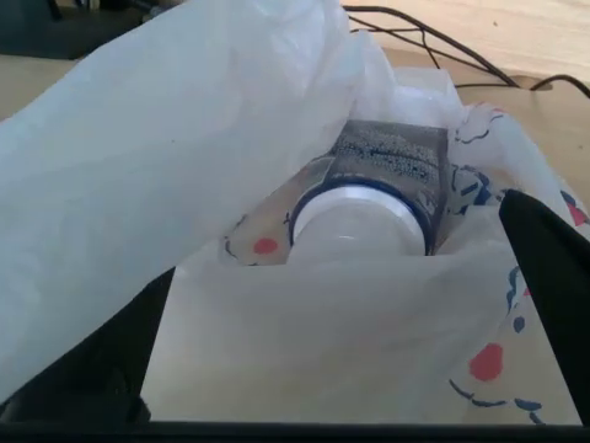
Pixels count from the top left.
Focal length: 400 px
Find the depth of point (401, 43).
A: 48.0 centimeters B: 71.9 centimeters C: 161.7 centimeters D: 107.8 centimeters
A
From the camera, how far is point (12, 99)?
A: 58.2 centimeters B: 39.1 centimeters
B
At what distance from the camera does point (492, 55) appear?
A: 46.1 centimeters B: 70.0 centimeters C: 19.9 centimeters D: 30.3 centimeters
A
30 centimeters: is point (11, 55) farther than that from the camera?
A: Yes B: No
A
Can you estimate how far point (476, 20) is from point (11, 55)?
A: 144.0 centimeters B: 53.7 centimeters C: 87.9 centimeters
B
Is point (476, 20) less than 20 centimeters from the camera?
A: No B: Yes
A
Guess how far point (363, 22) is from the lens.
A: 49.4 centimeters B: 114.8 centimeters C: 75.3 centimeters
A
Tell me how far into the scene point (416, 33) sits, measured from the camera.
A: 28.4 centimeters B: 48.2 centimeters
B
